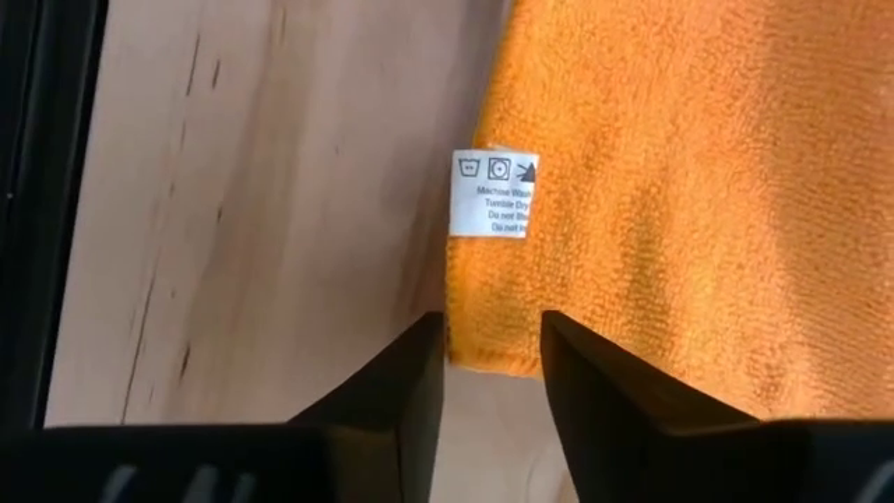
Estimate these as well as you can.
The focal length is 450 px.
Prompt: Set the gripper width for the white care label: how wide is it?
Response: approx. 19 millimetres

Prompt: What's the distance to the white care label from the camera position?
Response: approx. 102 millimetres

